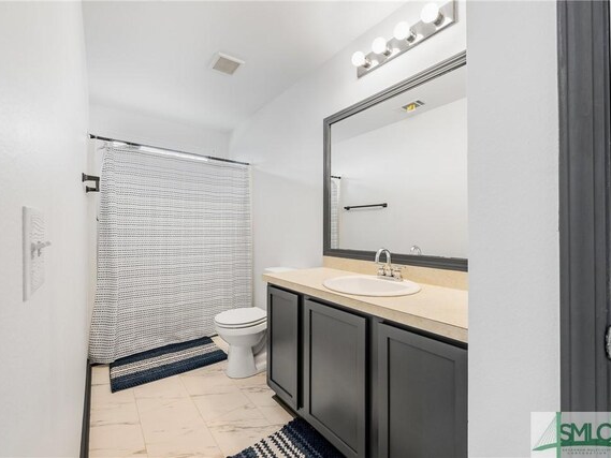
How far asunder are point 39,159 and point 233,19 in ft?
5.76

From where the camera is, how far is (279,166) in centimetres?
289

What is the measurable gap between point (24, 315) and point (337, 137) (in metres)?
2.08

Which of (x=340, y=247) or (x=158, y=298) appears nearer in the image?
(x=340, y=247)

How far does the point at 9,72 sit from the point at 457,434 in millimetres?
1398

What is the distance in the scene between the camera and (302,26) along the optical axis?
6.46 feet

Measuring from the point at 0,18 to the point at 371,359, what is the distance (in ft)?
4.66

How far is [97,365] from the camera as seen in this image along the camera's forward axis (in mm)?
2460

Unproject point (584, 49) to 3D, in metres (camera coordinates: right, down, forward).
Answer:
(0.40, -0.26, 0.44)

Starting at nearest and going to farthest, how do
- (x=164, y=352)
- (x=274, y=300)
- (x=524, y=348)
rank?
(x=524, y=348) → (x=274, y=300) → (x=164, y=352)

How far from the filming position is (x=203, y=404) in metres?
1.95

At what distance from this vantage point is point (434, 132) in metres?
1.69

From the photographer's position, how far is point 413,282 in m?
1.70

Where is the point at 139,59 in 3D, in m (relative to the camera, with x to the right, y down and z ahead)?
(-1.28, -1.30, 2.28)

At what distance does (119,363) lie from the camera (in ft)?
8.15

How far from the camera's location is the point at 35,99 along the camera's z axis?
0.57m

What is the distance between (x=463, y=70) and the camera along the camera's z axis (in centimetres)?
156

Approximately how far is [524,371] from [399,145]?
1.56 m

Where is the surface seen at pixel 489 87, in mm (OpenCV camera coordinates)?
(347, -269, 580)

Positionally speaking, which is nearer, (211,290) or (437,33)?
(437,33)

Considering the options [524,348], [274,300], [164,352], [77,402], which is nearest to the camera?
[524,348]

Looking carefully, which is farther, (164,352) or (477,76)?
(164,352)

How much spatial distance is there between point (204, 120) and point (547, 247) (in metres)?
3.62
